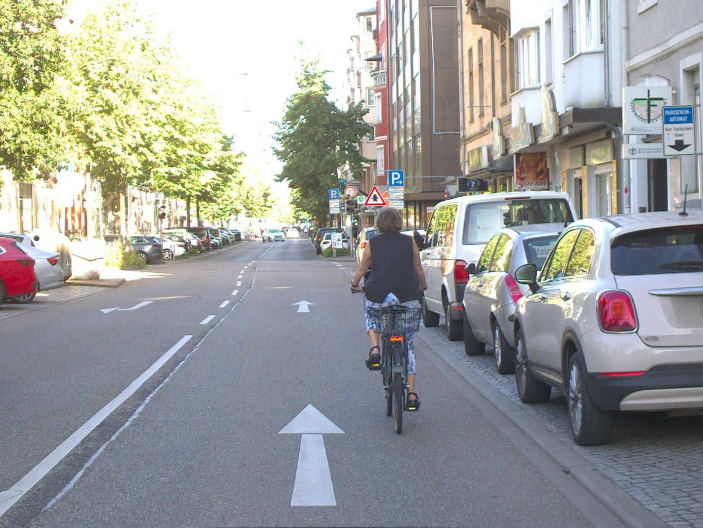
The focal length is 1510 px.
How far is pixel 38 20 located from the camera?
127 ft

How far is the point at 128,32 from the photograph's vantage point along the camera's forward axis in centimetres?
6318

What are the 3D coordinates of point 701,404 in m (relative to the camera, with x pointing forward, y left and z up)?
(9.72, -2.25, -0.90)

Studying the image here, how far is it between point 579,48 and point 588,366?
24.8 m

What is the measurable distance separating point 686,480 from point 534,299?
160 inches

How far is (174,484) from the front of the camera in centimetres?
901

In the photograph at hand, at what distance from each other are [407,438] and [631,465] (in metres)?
1.98

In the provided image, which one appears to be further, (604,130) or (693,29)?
(604,130)

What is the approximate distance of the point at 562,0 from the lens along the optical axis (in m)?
36.6

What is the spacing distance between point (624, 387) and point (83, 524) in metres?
3.79

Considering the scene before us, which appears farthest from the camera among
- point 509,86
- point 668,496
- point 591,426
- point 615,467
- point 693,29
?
point 509,86

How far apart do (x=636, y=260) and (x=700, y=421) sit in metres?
1.90

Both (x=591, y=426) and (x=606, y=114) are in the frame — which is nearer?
(x=591, y=426)

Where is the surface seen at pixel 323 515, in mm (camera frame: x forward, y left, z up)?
(8033, 151, -1332)

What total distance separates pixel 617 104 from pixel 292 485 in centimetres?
2198

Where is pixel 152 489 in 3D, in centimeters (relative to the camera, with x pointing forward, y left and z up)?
(887, 118, -132)

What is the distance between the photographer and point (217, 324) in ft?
77.4

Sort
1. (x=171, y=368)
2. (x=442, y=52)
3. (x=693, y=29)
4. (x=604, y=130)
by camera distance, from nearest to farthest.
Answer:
(x=171, y=368)
(x=693, y=29)
(x=604, y=130)
(x=442, y=52)

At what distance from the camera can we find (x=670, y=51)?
85.7 ft

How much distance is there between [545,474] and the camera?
952cm

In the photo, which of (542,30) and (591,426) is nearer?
(591,426)

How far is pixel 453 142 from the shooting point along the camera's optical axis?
250 feet

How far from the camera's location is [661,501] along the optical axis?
8289mm
